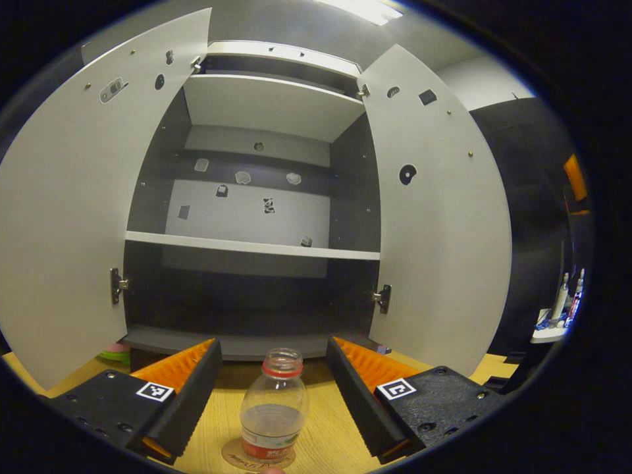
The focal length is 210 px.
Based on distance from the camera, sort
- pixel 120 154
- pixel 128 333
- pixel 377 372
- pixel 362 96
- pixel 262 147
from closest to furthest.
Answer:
pixel 377 372 < pixel 120 154 < pixel 128 333 < pixel 362 96 < pixel 262 147

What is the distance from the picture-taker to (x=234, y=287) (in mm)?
543

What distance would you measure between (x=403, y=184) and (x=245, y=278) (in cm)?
47.8

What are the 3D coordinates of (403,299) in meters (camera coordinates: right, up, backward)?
(0.155, -0.117, -0.326)

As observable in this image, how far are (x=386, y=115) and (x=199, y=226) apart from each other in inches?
23.04

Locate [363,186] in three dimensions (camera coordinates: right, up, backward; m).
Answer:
(0.121, 0.141, -0.506)

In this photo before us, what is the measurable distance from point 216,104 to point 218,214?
0.380m

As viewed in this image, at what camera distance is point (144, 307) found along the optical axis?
306 mm

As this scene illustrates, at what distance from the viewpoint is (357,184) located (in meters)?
0.534

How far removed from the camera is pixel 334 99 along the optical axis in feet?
1.485

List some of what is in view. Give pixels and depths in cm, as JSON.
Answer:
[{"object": "open cabinet", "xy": [256, 247], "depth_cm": 31.6}]

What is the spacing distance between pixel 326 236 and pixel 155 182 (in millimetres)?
518

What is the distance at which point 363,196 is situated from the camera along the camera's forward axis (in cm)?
50.1

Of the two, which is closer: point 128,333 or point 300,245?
point 128,333

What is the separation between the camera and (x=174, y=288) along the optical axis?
0.466m

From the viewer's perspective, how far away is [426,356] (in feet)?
0.799

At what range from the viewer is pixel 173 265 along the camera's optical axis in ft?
1.519

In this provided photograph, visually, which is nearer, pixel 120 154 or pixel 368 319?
pixel 120 154
